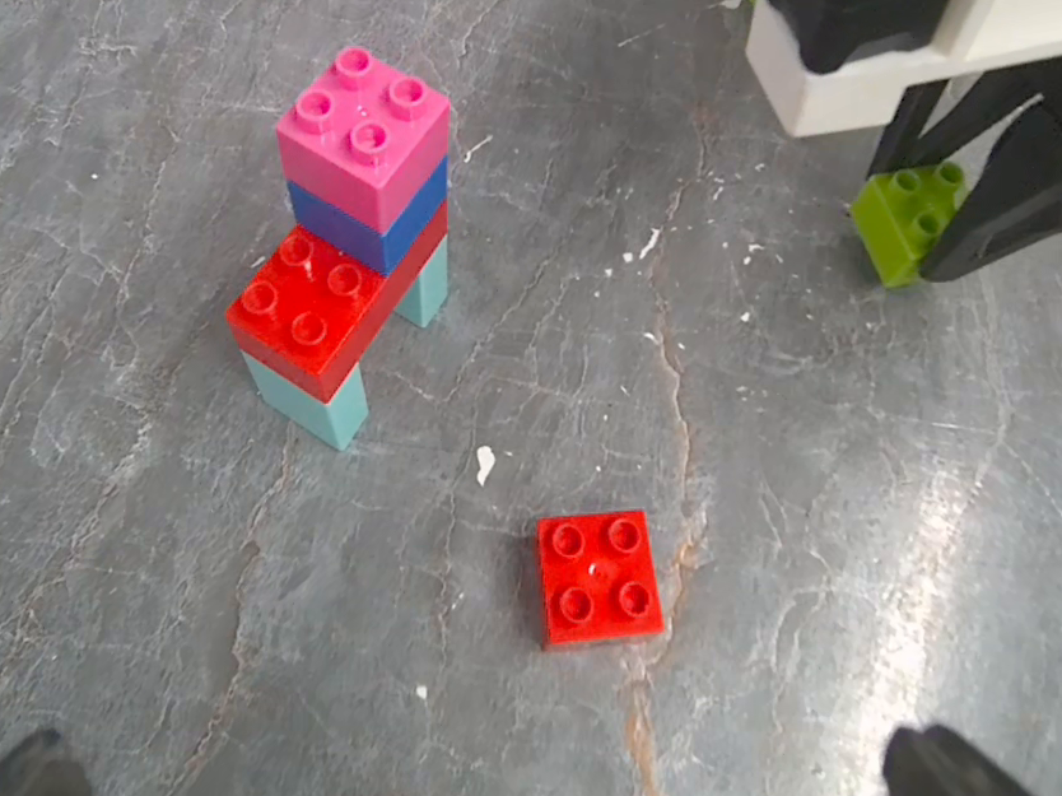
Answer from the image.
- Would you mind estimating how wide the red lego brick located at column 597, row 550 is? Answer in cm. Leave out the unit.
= 3.1
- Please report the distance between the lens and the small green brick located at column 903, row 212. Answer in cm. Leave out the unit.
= 28.7
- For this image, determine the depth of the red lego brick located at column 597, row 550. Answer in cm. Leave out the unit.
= 24.1
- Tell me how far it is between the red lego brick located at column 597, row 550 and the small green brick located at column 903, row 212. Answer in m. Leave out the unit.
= 0.151
